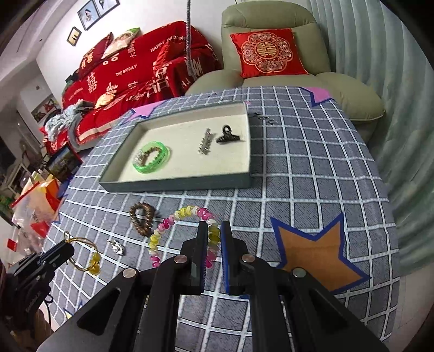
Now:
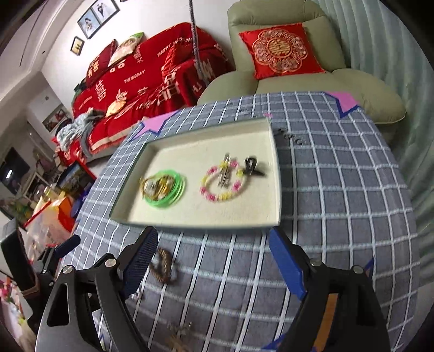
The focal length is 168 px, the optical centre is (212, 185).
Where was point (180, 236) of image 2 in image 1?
[162, 194]
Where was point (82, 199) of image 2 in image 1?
[69, 180]
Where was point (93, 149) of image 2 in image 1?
[81, 139]
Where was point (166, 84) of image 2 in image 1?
[157, 78]
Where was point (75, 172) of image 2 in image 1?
[64, 155]
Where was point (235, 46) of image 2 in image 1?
[225, 47]
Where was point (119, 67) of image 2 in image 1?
[112, 60]
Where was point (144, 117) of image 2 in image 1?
[133, 108]
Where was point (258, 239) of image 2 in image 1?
[231, 192]
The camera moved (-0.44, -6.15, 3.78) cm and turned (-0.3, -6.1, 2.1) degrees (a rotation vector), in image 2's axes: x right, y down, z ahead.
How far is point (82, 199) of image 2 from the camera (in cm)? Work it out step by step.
In image 1: (69, 180)
Lens distortion: too large to triangulate
Depth by eye ≈ 58.0 cm
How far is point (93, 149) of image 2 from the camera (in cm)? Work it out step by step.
In image 1: (81, 139)
Lens distortion: too large to triangulate
Depth by eye ≈ 143.3 cm
